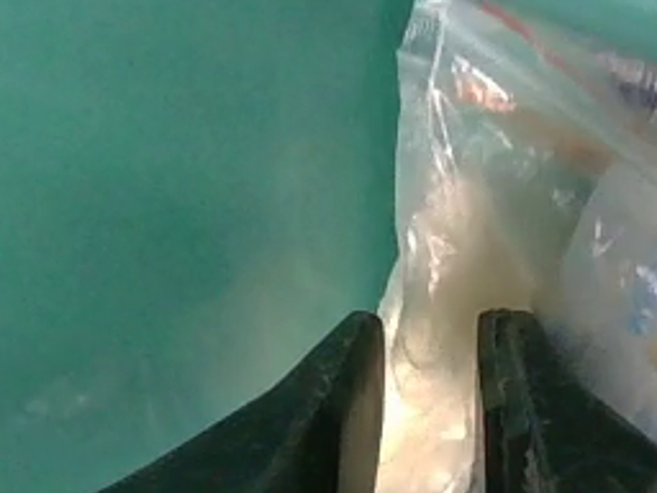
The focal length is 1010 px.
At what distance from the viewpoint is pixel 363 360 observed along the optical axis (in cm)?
13.4

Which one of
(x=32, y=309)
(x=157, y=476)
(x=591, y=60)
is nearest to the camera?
(x=157, y=476)

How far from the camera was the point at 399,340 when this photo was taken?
15.7 cm

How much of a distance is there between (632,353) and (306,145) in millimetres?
56

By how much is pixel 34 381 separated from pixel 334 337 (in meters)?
0.036

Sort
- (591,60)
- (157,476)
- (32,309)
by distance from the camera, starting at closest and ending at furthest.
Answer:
(157,476) < (32,309) < (591,60)

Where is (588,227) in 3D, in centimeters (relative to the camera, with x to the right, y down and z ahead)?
(3.7, -0.3, 14.1)

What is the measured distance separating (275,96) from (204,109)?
0.014 meters

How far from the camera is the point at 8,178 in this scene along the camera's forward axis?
0.103 meters

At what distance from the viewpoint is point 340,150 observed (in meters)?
0.152

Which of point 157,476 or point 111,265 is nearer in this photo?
point 157,476

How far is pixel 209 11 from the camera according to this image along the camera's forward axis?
115 mm

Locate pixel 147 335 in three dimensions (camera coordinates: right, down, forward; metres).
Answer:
(-0.022, 0.011, 0.132)

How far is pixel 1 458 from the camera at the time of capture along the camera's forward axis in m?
0.119

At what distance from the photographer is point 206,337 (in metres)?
0.143

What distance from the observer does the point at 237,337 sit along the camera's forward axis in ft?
0.488

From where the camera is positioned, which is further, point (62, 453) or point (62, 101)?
point (62, 453)

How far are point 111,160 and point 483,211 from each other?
2.21 inches

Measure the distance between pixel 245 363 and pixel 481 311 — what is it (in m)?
0.036

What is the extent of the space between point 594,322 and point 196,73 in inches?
2.63

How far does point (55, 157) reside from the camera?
10.7cm

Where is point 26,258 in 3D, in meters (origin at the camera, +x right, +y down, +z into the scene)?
(-0.031, 0.001, 0.110)
